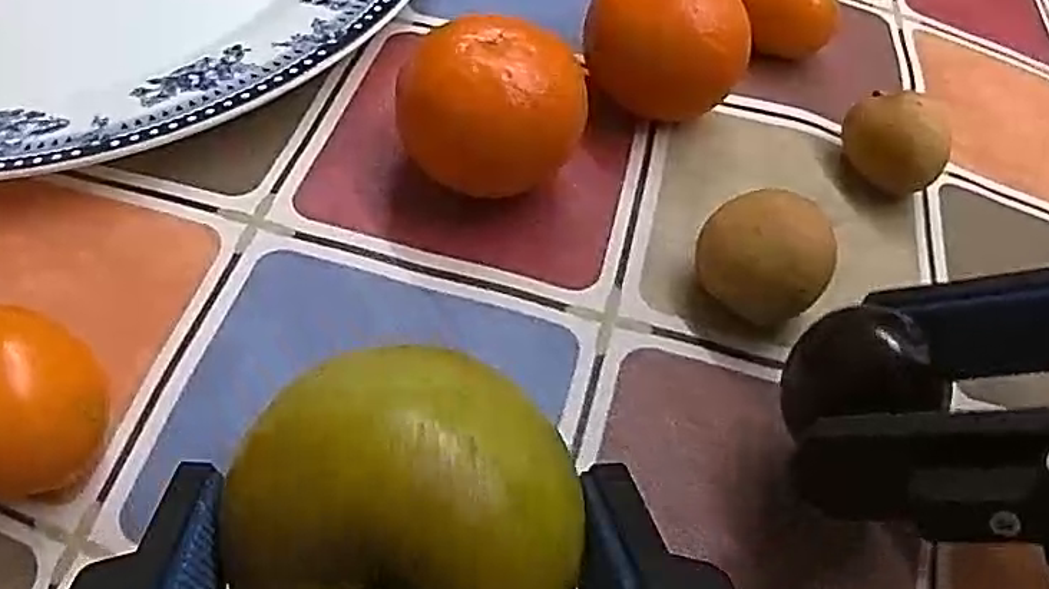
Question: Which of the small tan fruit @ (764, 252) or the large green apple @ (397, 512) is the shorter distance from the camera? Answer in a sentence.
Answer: The large green apple is in front.

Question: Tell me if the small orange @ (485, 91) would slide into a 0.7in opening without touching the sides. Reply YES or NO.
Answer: NO

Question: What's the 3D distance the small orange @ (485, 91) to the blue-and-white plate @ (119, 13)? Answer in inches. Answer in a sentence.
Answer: I get 4in.

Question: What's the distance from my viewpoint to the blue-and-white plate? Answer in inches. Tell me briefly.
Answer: Maybe 9in.

